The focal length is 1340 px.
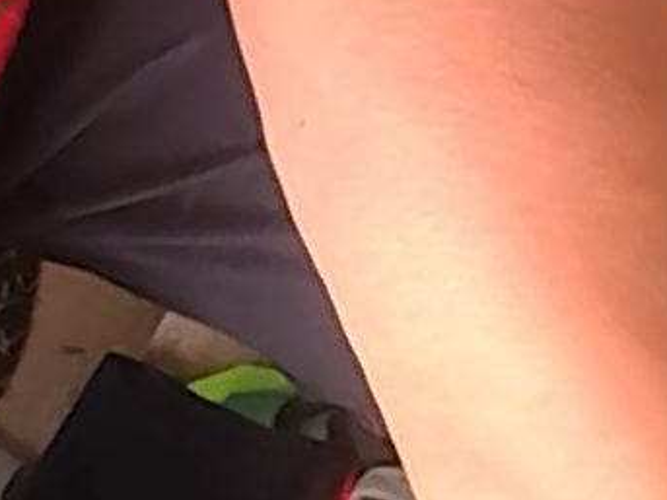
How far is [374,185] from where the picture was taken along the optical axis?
0.23m

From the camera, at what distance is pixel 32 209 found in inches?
15.45

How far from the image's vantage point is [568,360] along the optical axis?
203 mm

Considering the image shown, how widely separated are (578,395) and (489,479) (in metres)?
0.02

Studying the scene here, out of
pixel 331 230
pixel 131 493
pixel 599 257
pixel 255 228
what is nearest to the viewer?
pixel 599 257

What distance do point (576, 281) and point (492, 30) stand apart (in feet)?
0.15

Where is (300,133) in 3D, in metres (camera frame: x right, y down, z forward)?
(-0.006, -0.022, 0.257)

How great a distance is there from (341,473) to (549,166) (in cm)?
45.0

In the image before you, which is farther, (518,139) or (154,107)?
(154,107)

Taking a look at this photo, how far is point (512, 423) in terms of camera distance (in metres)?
0.21

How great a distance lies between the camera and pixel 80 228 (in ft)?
1.25

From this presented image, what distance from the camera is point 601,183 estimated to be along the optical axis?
213 mm

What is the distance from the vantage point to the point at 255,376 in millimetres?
706

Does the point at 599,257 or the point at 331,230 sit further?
the point at 331,230

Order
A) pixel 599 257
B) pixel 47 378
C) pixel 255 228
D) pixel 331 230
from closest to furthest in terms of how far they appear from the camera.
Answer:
pixel 599 257 → pixel 331 230 → pixel 255 228 → pixel 47 378

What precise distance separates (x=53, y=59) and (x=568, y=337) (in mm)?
216

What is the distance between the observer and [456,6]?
0.751 feet

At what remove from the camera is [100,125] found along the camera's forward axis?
367mm

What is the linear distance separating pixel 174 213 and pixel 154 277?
3.9 centimetres

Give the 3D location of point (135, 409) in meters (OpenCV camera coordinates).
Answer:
(-0.105, 0.084, 0.704)

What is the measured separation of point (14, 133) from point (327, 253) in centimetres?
17.0

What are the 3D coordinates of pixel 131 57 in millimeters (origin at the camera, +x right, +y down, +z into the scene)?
(-52, -50, 348)

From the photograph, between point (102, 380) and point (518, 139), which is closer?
point (518, 139)
